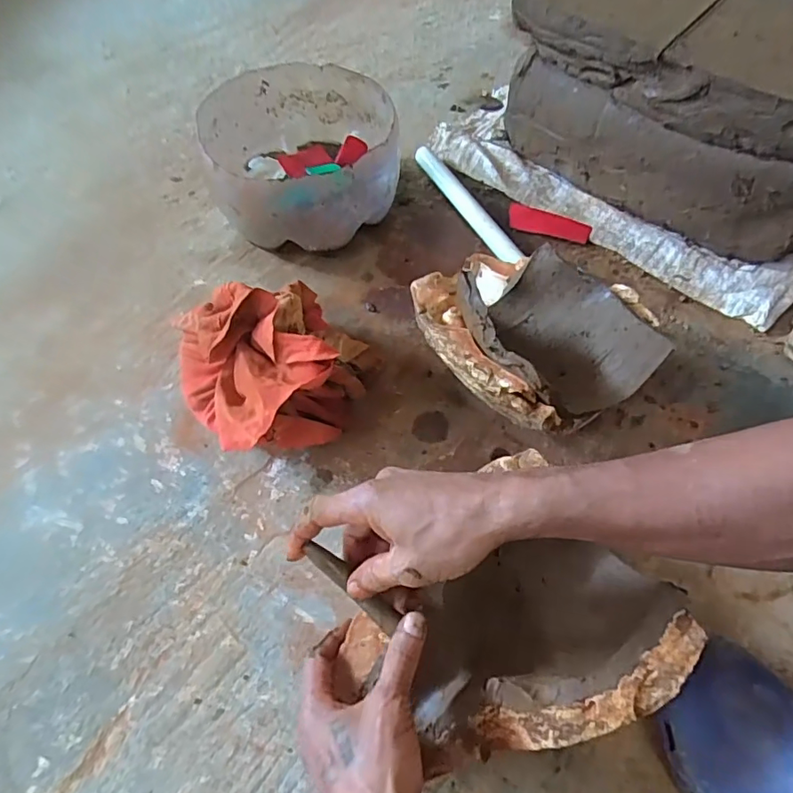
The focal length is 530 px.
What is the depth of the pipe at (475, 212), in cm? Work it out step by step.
Opposite edges: (417, 149), (516, 263)
Actual size: about 20.4 cm
Apparent size = sqrt((516 - 417)^2 + (263 - 149)^2) = 151 px
Distance = focal length * actual size / apparent size = 530 * 20.4 / 151 = 71.6 cm
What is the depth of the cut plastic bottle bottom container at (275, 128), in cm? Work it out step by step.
Opposite edges: (201, 155), (400, 155)
Actual size: about 25.6 cm
Apparent size = 400 - 201 = 199 px
Distance = focal length * actual size / apparent size = 530 * 25.6 / 199 = 68.2 cm
